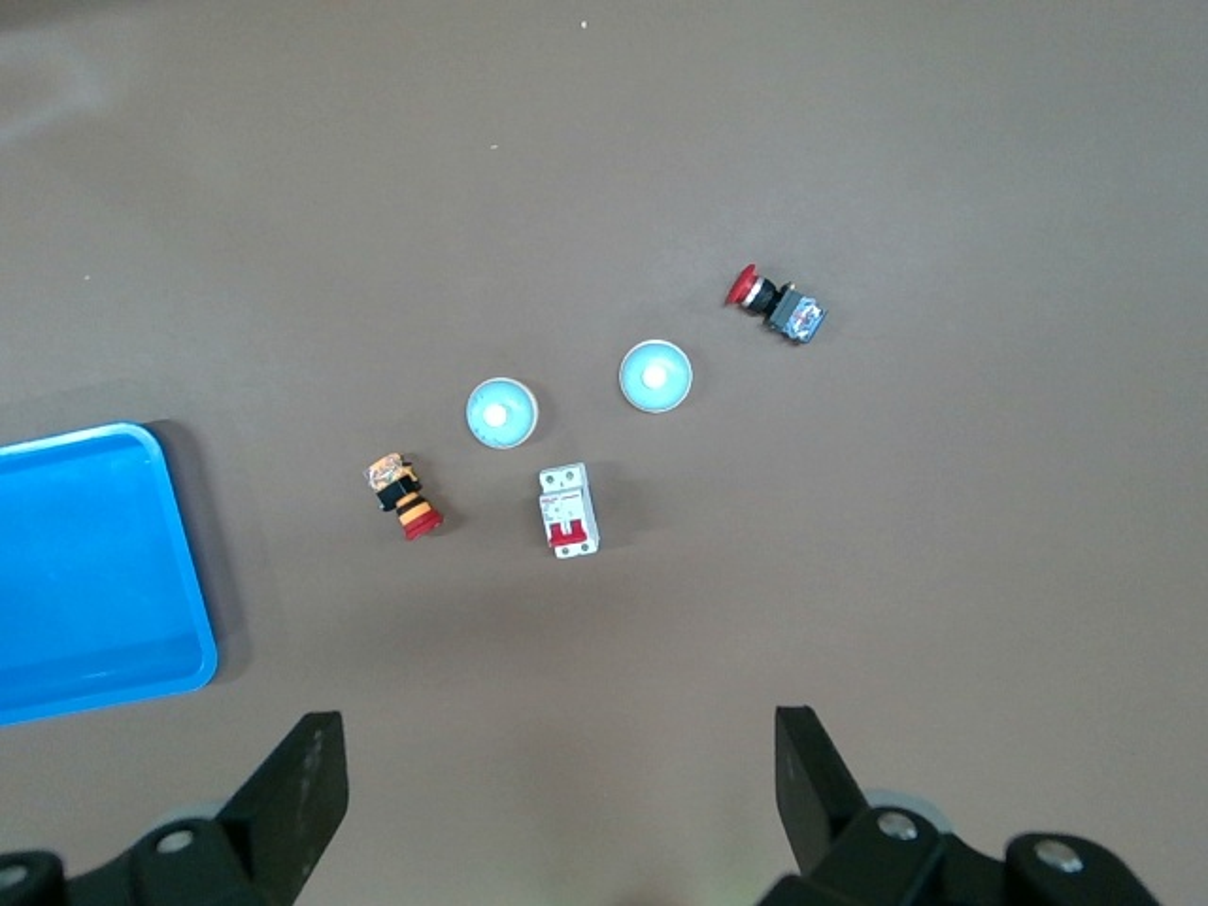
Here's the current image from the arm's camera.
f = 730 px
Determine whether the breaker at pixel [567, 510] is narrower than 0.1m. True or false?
true
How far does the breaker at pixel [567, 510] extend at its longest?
0.078m
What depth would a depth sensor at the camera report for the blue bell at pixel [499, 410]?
0.638m
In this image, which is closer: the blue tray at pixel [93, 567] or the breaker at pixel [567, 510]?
the breaker
